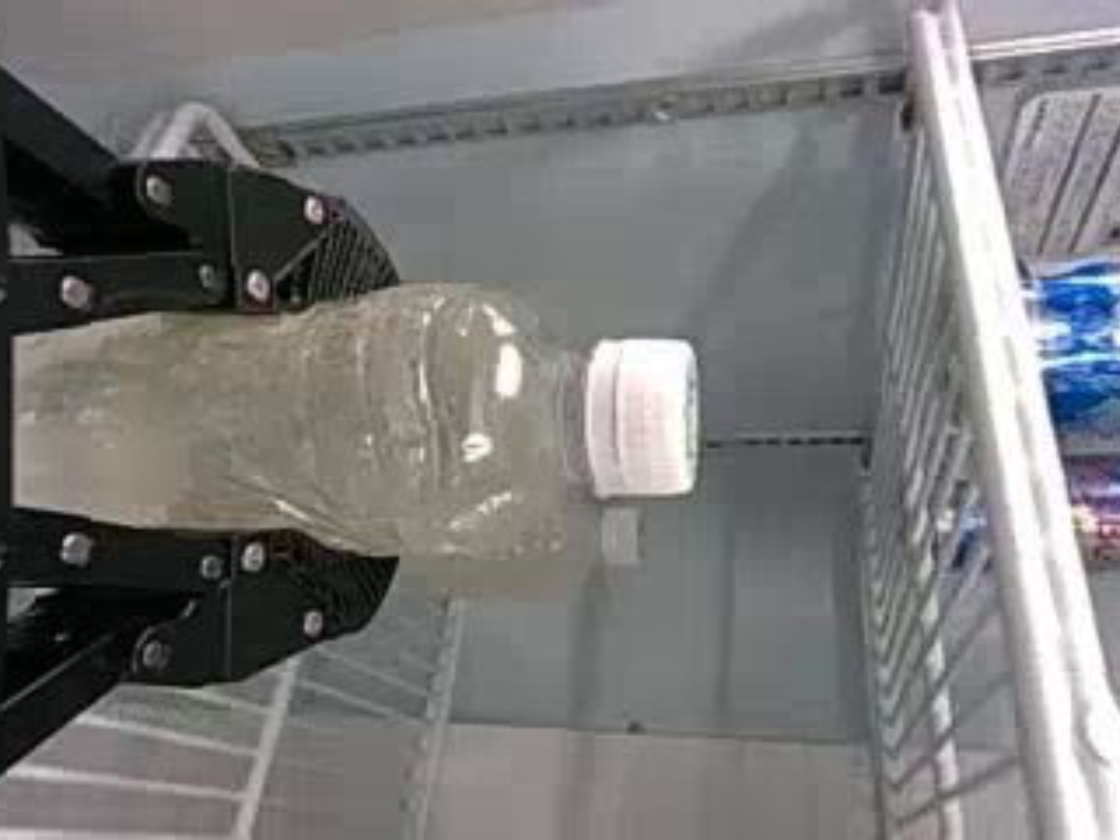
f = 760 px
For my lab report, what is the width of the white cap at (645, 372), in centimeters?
about 2.1 cm
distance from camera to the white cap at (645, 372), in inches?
about 5.4 in
